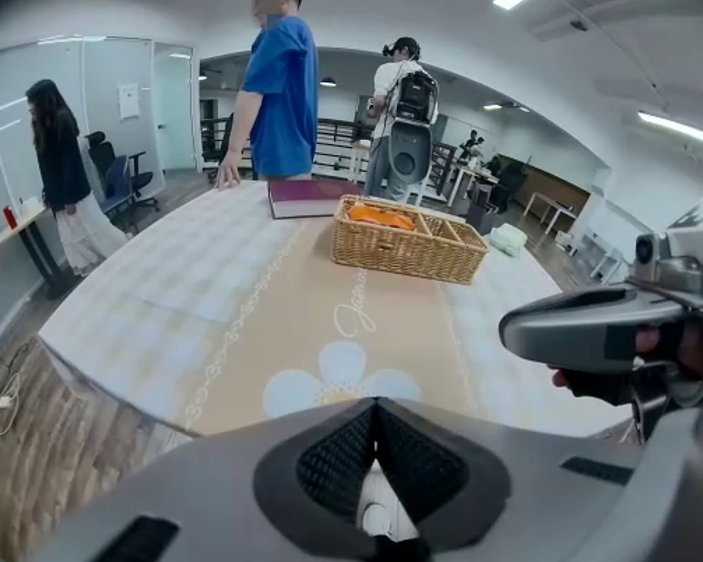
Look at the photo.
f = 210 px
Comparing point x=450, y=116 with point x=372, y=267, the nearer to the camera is point x=372, y=267.
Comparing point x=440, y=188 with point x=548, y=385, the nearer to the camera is point x=548, y=385.
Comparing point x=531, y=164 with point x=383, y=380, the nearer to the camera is point x=383, y=380.
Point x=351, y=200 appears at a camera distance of 44.8 cm.
